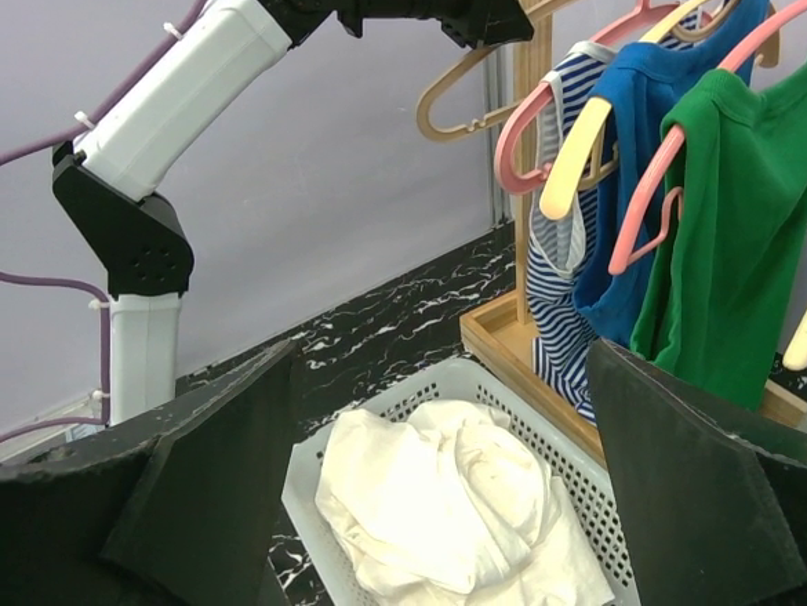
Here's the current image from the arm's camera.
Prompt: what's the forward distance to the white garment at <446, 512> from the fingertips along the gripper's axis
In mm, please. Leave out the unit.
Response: 74

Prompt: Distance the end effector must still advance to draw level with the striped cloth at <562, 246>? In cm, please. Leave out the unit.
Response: 24.5

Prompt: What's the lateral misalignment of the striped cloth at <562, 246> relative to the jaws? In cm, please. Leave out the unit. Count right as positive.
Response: 10.3

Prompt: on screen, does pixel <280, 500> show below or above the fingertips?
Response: below

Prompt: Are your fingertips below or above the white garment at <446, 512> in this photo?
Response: above

